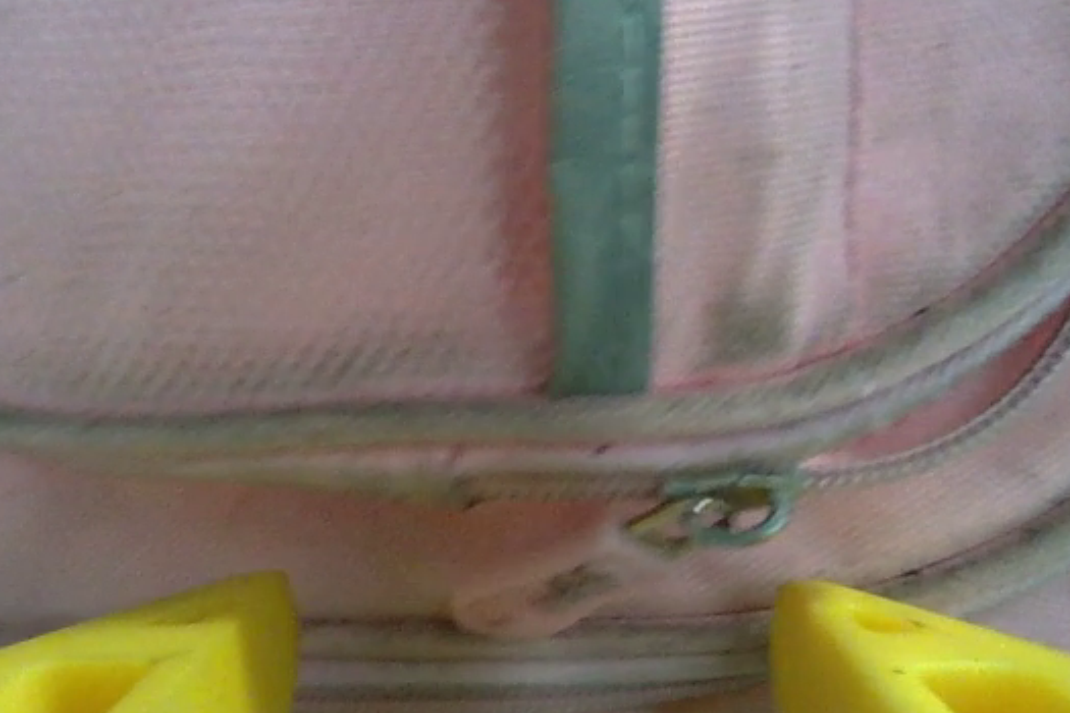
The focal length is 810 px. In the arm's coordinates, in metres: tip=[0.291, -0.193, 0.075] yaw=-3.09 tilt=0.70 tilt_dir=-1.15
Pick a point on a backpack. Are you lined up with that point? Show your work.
Backpack: at (537, 384)
Going straight down, the gripper lands at: (539, 618)
Gap right in the picture ≈ 0.006 m
Gap up in the picture ≈ 0.026 m
Picture right, in the arm's axes = (cos(yaw), sin(yaw)) = (cos(-3.09), sin(-3.09)) = (-0.999, -0.052)
Picture up, in the arm's axes = (-sin(yaw), cos(yaw)) = (0.052, -0.999)
Move = gap right × picture right + gap up × picture up = 0.006 × (-0.999, -0.052) + 0.026 × (0.052, -0.999) = (-0.005, -0.026) m
Target = tip + move = (0.291, -0.193) + (-0.005, -0.026) = (0.286, -0.219) m
Length of the move = √((-0.005)² + (-0.026)²) = 0.026 m
Lined up (within 0.02 m)? 0.026 ≥ 0.02, so no
